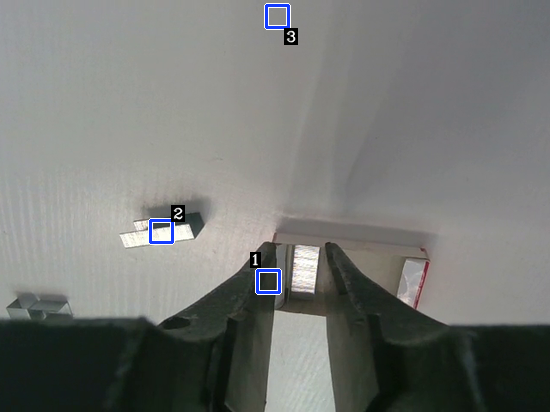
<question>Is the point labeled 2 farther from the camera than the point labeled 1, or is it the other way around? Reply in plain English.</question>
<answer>Between the point labeled 2 and the point labeled 1, the object deeper in the scene is the point labeled 2.</answer>
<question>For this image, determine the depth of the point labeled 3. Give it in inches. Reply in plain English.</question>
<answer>The depth of the point labeled 3 is 5.1 inches.</answer>
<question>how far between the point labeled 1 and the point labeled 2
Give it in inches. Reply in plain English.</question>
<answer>Straight-line distance, the point labeled 1 to the point labeled 2: 3.0 inches.</answer>
